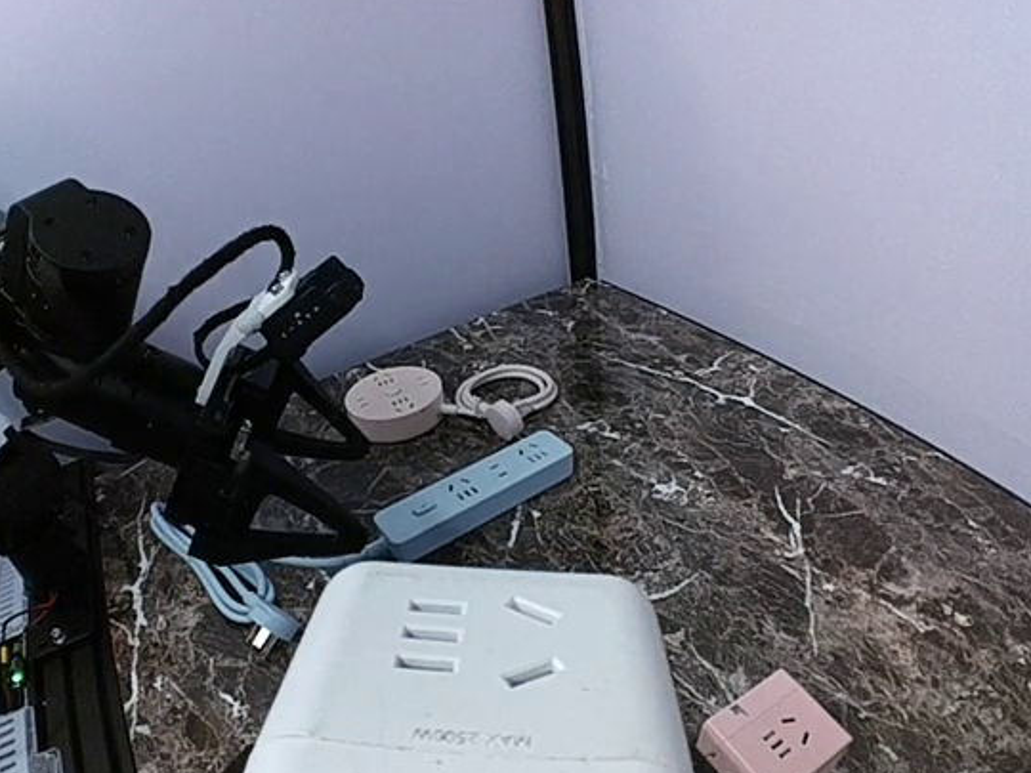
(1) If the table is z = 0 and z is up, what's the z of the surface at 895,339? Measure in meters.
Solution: 0.073 metres
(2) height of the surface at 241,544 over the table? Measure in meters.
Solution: 0.158 metres
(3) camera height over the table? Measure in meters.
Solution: 0.360 metres
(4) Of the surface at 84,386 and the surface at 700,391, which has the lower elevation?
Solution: the surface at 700,391
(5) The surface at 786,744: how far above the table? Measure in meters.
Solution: 0.059 metres
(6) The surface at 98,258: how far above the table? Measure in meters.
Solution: 0.304 metres
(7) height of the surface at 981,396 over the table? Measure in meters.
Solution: 0.058 metres
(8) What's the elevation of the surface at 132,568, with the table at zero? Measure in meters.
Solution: 0.000 metres
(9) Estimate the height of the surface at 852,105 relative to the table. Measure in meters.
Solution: 0.287 metres
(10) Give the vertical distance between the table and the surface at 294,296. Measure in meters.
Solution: 0.255 metres
